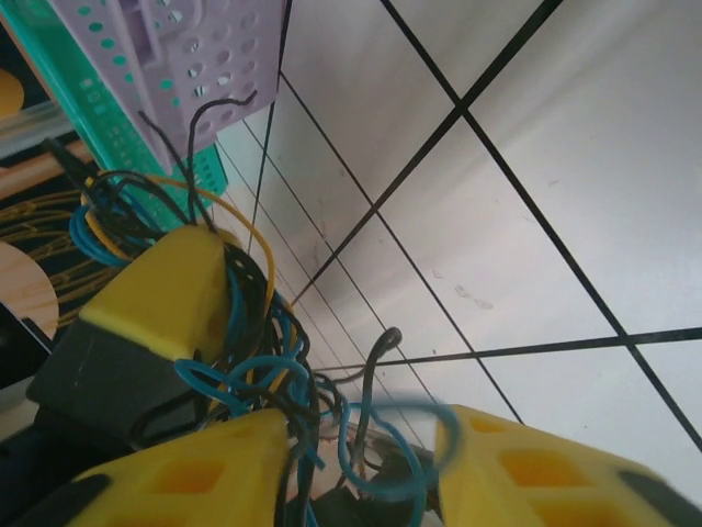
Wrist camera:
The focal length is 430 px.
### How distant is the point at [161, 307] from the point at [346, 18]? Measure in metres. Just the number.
0.140

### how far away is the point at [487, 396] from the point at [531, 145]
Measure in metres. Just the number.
0.166

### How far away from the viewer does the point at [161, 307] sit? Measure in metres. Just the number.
0.118

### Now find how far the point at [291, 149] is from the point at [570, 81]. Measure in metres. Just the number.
0.211

